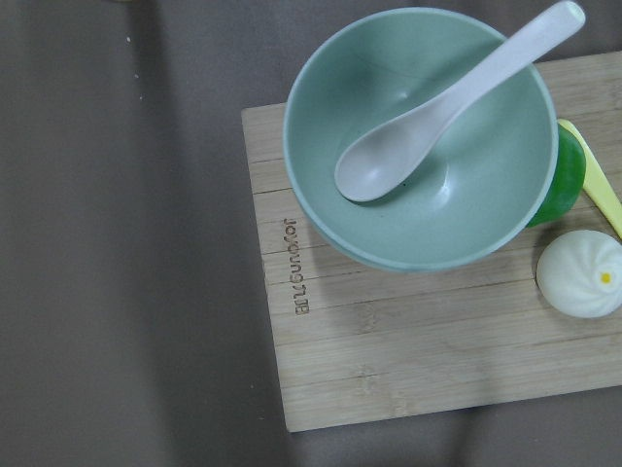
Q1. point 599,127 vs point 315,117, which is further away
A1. point 599,127

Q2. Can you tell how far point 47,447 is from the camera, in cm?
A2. 34.3 centimeters

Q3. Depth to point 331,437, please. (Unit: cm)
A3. 33.5 centimeters

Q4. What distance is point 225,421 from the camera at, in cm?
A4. 33.8 centimeters

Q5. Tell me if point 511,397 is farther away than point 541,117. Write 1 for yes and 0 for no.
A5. 1

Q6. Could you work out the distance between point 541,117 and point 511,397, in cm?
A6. 20.6 centimeters

